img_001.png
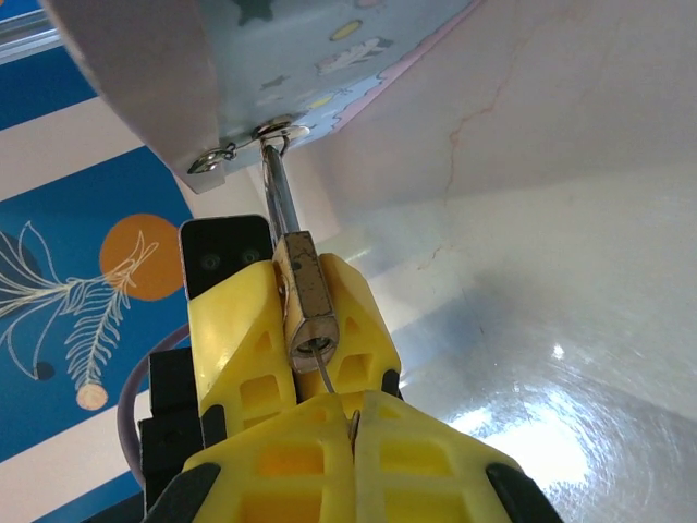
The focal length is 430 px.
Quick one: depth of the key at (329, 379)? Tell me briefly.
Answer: Somewhere near 4.9 inches.
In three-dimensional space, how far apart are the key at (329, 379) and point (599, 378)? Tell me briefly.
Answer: Around 2.8 inches, point to point.
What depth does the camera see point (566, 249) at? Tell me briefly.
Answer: Point (566, 249) sits about 3.9 inches away.
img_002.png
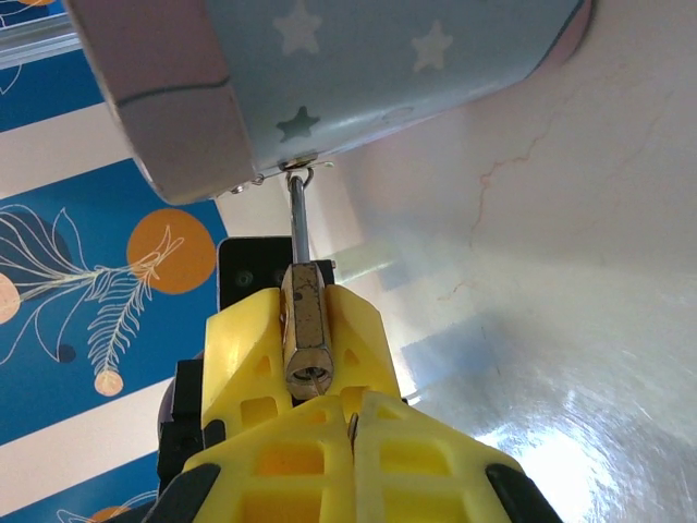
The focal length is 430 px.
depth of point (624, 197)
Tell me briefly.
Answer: 3.0 inches.
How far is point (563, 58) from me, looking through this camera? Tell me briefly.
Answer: That's 3.1 inches.
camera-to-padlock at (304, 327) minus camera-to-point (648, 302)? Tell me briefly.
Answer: By about 1.0 inches.
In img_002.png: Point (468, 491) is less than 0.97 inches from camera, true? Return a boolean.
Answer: False
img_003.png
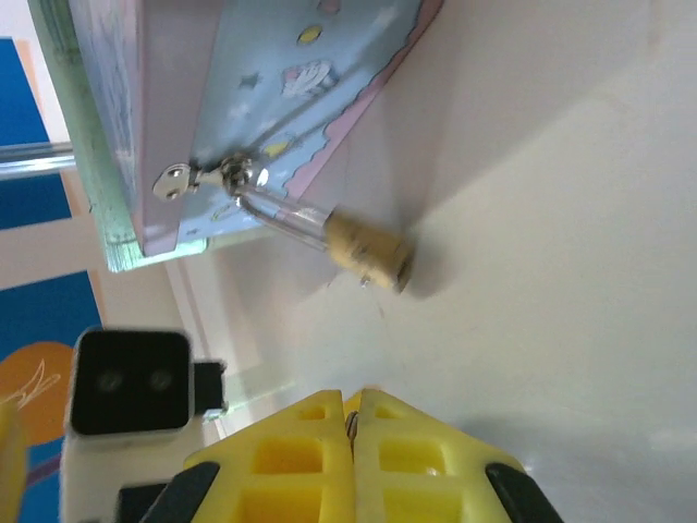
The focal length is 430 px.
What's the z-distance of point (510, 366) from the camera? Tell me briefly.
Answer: Roughly 4.8 inches from the viewpoint.
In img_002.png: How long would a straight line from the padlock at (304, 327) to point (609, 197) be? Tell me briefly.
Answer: About 2.8 inches apart.
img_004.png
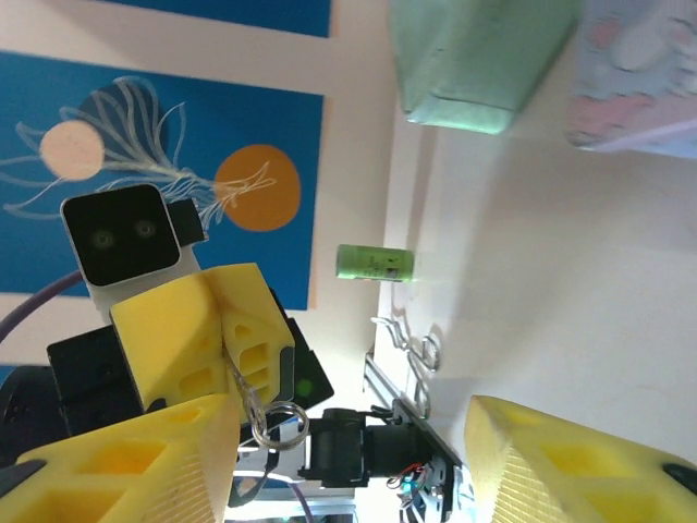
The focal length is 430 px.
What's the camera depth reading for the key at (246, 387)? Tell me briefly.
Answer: I'd say 5.5 inches.
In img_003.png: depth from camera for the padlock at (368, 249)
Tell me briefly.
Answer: Its depth is about 5.3 inches.
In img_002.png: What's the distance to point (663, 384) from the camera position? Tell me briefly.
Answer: Estimated at 3.3 inches.
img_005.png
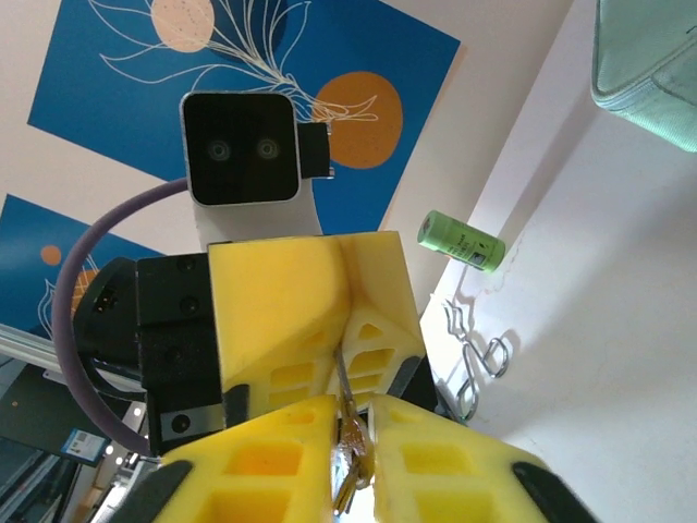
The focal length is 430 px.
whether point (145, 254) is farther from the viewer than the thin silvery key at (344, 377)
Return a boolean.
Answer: True
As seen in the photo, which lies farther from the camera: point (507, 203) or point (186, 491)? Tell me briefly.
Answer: Point (507, 203) is the farther one.
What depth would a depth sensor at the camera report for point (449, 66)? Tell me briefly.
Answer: Looks like 28.6 inches.
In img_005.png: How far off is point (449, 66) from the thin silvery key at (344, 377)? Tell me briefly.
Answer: Around 29.3 inches, point to point.
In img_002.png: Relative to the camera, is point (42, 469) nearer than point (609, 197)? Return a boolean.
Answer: False
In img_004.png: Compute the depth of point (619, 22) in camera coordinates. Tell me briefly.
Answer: The camera is 6.9 inches from point (619, 22).
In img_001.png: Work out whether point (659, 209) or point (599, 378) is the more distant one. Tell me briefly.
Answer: Point (599, 378) is further away.
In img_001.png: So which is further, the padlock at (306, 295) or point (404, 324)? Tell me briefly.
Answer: Point (404, 324) is more distant.
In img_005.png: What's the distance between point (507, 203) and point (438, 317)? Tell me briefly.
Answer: Close to 8.3 inches.
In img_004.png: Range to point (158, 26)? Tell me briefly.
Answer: 29.9 inches.
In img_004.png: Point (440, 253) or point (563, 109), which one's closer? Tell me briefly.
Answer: Point (563, 109), I think.
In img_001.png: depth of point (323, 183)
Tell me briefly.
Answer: 11.6 inches from the camera.
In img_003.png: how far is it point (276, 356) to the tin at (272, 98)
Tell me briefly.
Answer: Looks like 9.0 inches.
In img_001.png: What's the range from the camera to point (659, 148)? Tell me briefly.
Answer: That's 2.7 inches.
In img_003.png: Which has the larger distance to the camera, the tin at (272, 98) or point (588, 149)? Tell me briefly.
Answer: The tin at (272, 98) lies farther out.
